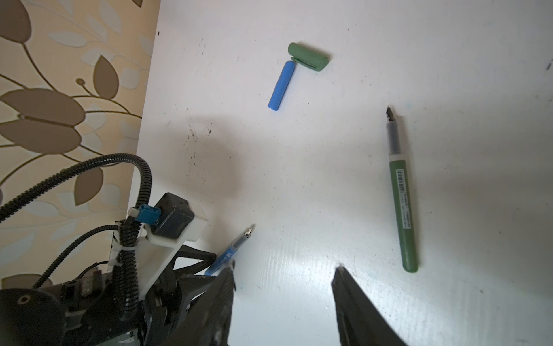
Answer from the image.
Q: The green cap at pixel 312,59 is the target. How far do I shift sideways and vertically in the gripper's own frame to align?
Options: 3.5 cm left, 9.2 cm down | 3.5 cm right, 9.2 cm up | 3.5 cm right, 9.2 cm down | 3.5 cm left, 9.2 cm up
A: 3.5 cm right, 9.2 cm up
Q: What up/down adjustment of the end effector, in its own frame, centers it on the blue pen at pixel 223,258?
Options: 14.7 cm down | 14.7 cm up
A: 14.7 cm down
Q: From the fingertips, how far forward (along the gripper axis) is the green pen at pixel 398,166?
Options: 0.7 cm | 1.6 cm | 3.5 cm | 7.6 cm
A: 7.6 cm
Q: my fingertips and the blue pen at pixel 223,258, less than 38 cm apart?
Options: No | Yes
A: Yes
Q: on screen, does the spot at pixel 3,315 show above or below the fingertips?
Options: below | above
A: below
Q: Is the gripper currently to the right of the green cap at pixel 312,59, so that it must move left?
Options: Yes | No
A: No
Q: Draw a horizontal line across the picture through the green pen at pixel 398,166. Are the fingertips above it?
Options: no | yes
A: no
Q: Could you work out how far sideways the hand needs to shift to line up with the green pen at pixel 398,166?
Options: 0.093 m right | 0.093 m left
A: 0.093 m right
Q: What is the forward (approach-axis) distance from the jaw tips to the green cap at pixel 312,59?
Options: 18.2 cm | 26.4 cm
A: 18.2 cm
